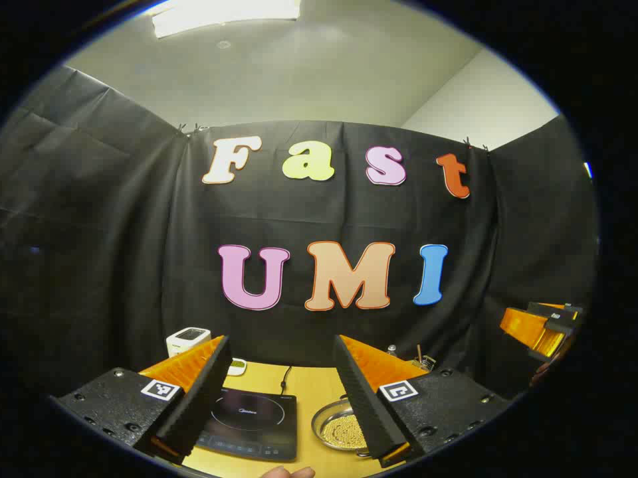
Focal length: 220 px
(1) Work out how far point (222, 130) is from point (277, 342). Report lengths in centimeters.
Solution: 122.9 cm
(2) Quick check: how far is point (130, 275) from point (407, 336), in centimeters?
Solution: 122.4 cm
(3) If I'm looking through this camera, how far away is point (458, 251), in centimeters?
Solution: 82.9 cm
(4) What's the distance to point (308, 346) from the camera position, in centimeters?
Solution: 77.5 cm
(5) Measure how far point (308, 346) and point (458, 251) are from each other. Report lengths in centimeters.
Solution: 81.2 cm
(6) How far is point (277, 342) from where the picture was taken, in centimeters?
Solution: 77.3 cm
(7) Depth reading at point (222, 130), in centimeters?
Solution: 92.9 cm
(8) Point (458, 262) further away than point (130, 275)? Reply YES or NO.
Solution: YES
